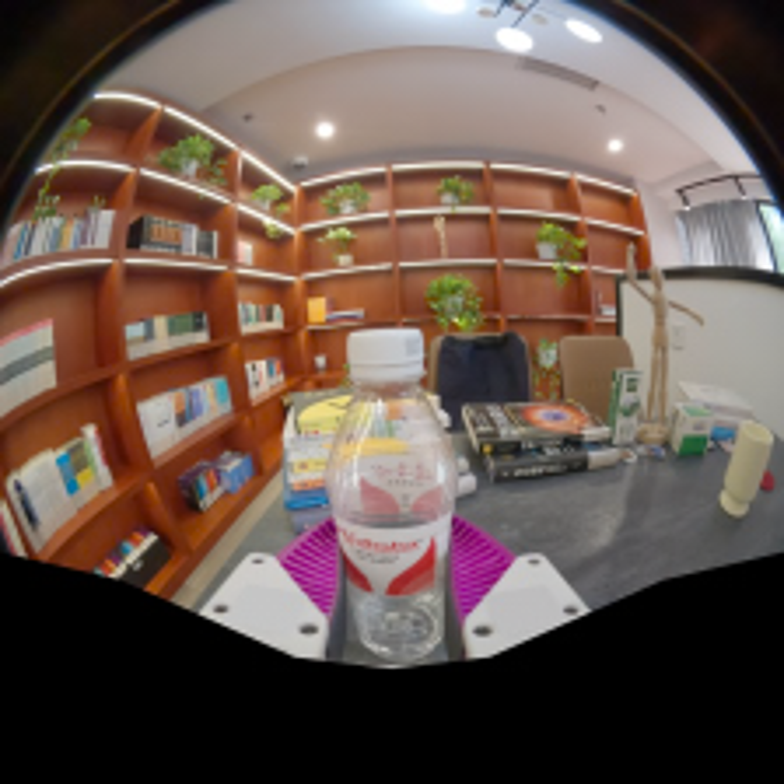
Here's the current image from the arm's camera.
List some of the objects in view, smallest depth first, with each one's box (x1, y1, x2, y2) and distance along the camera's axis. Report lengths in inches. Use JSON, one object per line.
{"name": "book", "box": [483, 441, 620, 483], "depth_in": 15.1}
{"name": "green and white box", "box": [609, 368, 644, 444], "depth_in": 16.3}
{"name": "brown chair", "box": [560, 336, 634, 420], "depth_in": 37.9}
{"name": "black chair", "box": [430, 332, 532, 430], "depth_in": 41.0}
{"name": "green potted plant", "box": [252, 182, 284, 210], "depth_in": 70.4}
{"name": "green potted plant", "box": [536, 224, 588, 287], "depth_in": 77.7}
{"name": "green potted plant", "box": [438, 175, 472, 210], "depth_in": 79.2}
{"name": "green potted plant", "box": [318, 182, 371, 214], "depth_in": 83.3}
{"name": "green potted plant", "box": [424, 273, 483, 332], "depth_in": 87.9}
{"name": "green potted plant", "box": [318, 228, 357, 266], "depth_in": 90.2}

